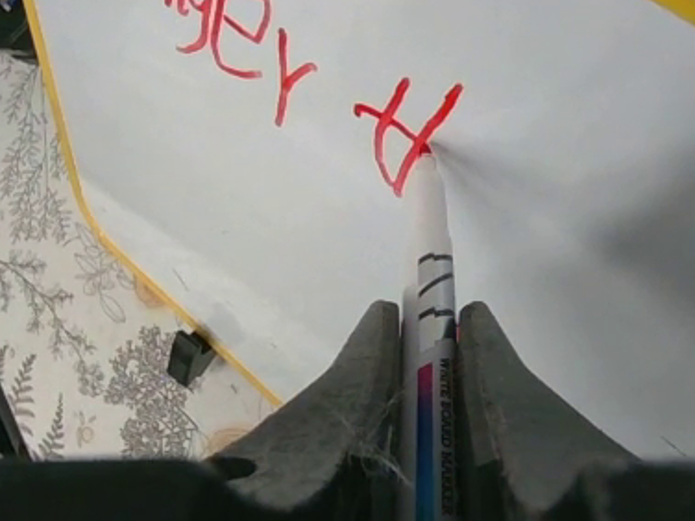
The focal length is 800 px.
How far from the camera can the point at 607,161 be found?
0.155 meters

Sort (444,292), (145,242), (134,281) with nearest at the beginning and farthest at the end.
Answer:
1. (444,292)
2. (145,242)
3. (134,281)

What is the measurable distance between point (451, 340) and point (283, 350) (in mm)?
203

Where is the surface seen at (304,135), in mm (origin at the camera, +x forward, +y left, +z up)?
(230, 12, 36)

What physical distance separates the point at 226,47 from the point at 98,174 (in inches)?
6.28

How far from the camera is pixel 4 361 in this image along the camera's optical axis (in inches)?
18.61

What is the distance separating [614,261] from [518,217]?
0.083ft

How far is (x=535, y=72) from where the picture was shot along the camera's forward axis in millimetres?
155

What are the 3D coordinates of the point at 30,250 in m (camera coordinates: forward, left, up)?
(0.472, 0.178, 0.006)

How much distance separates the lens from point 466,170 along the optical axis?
188mm

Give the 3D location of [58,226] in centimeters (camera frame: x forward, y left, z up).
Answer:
(46.6, 16.1, 2.0)

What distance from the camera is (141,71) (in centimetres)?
28.2

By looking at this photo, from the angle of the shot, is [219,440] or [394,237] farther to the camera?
[219,440]

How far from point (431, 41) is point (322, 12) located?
0.034 m

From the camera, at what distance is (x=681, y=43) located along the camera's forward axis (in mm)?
128

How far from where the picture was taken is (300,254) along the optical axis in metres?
0.276

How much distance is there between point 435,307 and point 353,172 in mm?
88

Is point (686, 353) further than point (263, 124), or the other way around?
point (263, 124)

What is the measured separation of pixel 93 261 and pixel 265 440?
0.391 meters

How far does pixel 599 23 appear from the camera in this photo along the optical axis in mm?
138

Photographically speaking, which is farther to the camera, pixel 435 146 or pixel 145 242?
pixel 145 242

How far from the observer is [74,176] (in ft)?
1.297

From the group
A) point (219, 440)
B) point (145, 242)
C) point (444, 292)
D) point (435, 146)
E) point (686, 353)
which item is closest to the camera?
point (444, 292)
